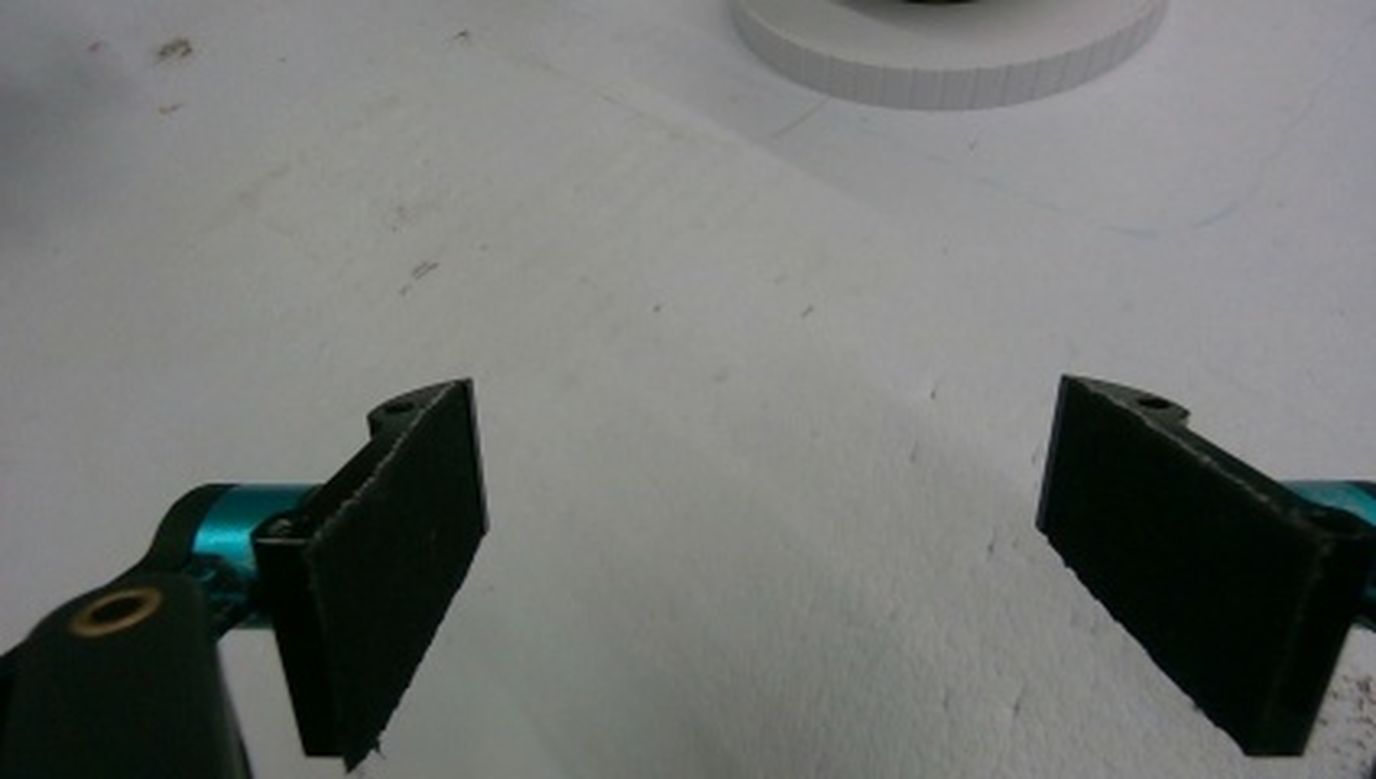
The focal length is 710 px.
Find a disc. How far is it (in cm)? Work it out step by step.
Location: (949, 40)
Endpoints: (754, 55), (1130, 55)
Span in pixels = 1130 - 754 = 376 px
Actual span ≈ 13.2 cm
Distance = focal length * actual span / span in pixels = 710 * 13.2 / 376 = 24.9 cm
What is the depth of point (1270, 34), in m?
0.246
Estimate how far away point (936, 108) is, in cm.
24.5
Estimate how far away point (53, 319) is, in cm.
24.5
